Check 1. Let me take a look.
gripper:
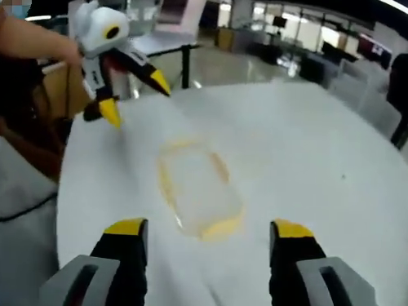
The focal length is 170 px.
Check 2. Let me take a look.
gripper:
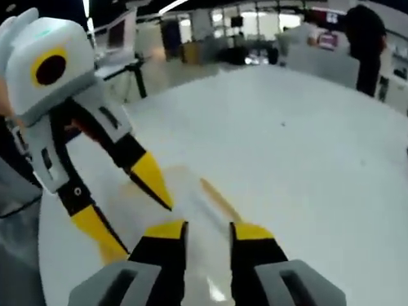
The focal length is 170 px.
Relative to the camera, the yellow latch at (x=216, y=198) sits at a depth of 0.243 m.
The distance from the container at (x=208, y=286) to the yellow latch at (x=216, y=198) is 0.126 m.
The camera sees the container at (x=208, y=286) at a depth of 0.148 m.
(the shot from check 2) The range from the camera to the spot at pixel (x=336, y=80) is 0.666 m.
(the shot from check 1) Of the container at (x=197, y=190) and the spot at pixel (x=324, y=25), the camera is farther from the spot at pixel (x=324, y=25).
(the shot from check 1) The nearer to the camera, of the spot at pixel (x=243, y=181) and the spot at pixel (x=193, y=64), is the spot at pixel (x=243, y=181).
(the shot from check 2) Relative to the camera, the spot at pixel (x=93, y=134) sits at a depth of 0.136 m.
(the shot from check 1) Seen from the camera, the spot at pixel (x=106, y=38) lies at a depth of 0.175 m.
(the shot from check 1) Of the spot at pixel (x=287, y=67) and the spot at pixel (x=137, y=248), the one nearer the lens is the spot at pixel (x=137, y=248).
